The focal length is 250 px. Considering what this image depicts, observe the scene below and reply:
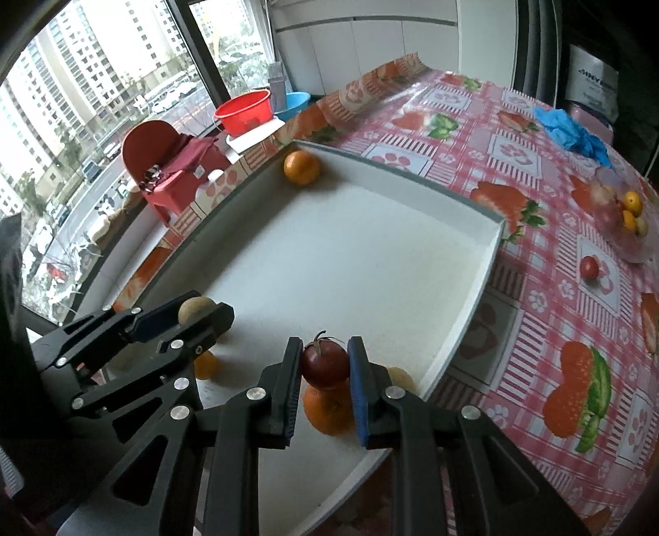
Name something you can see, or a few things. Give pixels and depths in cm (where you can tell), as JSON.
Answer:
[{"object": "dark red cherry tomato", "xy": [324, 362], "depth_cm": 10.4}, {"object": "loose tomato", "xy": [590, 267]}, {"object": "desk", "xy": [535, 231], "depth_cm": 16.9}, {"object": "orange", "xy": [328, 410], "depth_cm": 11.6}]

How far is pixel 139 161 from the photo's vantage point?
0.843 metres

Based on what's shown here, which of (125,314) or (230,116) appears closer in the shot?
(125,314)

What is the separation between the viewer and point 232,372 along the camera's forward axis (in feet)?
0.541

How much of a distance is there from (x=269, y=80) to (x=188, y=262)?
160.8 centimetres

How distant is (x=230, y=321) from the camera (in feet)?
0.506

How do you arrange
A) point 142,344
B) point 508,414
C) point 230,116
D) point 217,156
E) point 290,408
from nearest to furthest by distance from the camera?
point 290,408
point 508,414
point 142,344
point 217,156
point 230,116

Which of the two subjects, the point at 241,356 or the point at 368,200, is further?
the point at 368,200

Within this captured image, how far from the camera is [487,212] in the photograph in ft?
0.495

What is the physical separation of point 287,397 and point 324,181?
0.211 m

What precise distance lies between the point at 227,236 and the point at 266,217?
4.1 centimetres

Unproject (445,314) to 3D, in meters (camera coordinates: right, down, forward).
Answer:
(0.083, 0.022, 0.157)

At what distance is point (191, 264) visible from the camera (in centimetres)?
20.8

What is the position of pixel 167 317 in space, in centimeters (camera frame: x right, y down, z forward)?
(-10.3, 2.3, 14.4)

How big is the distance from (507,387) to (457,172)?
206 mm

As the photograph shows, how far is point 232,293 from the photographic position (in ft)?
0.643

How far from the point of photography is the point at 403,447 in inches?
2.06

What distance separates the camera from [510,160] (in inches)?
8.46
